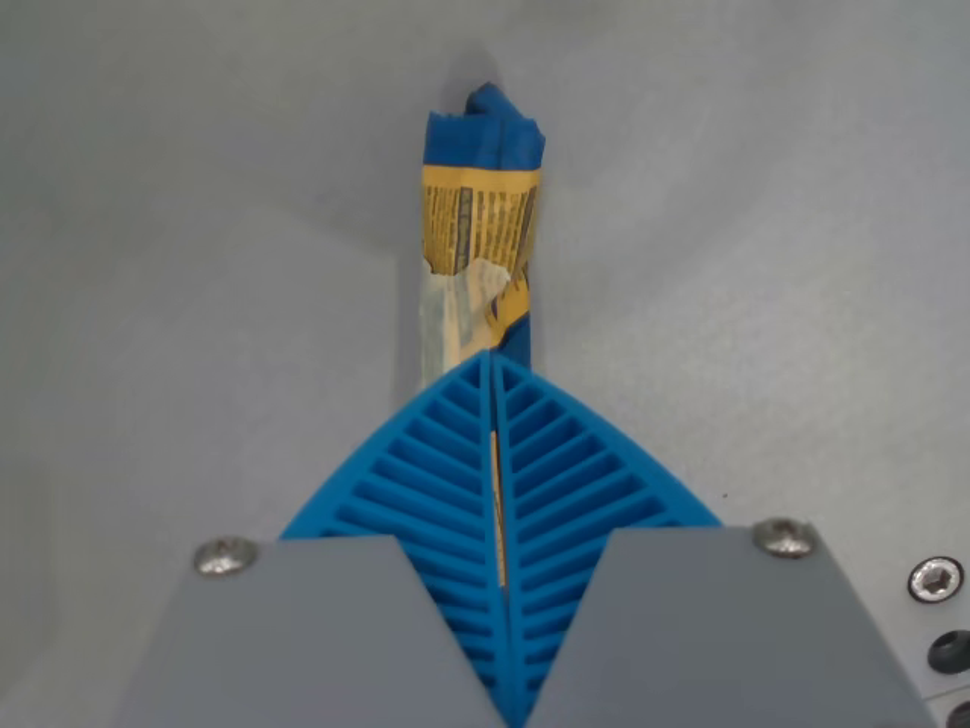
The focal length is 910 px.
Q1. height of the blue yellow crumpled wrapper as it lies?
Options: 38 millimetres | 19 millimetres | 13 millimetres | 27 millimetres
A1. 38 millimetres

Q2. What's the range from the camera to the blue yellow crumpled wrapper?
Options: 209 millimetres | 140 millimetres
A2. 209 millimetres

